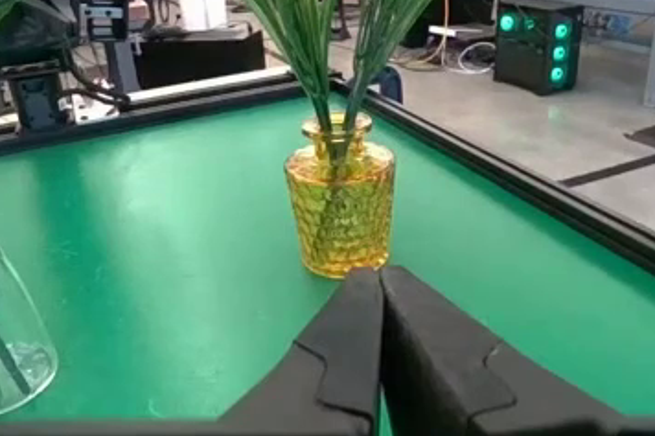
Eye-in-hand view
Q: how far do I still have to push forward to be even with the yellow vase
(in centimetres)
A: 26.1
